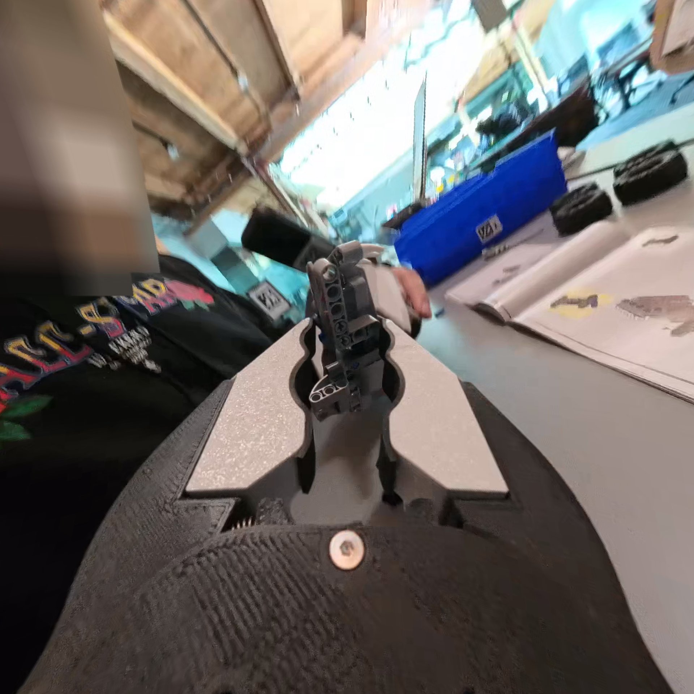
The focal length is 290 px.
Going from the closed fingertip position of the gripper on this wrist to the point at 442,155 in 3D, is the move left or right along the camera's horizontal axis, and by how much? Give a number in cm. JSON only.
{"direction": "right", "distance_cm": 154.4}

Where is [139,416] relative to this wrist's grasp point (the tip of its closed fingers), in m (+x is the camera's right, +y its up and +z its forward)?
(-0.176, -0.073, 0.094)

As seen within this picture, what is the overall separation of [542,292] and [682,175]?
0.198 metres

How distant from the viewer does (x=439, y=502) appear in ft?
0.209

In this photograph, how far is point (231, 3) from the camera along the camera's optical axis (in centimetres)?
282.7

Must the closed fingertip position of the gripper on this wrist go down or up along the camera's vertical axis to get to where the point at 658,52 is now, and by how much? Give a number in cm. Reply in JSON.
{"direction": "up", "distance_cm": 30.2}

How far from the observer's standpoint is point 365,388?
0.147 meters

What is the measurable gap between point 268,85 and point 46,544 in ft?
18.001

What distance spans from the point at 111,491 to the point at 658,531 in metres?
0.303

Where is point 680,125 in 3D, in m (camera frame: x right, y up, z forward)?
(0.492, 0.327, 0.430)

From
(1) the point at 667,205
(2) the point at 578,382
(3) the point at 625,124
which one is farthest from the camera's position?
(3) the point at 625,124

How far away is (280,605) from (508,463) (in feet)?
0.180

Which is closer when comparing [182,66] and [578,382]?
[578,382]

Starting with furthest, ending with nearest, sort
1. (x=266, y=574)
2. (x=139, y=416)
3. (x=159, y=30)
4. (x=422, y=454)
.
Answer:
(x=159, y=30)
(x=139, y=416)
(x=422, y=454)
(x=266, y=574)

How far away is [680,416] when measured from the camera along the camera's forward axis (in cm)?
13.2

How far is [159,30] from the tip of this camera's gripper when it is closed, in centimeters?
411.2

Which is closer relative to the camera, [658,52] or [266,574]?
[266,574]

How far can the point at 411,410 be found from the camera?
0.082m

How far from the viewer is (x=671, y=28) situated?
29.4 cm

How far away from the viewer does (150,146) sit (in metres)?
3.578

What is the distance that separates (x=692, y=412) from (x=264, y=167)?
227.52 inches

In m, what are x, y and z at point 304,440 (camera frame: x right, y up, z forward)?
(-0.011, -0.023, 0.073)

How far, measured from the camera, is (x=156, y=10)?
97.49 inches

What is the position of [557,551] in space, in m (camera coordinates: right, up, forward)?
(0.038, -0.037, 0.053)

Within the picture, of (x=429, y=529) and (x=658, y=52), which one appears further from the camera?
(x=658, y=52)

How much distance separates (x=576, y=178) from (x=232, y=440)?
2.452ft

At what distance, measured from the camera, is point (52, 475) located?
19.5 centimetres
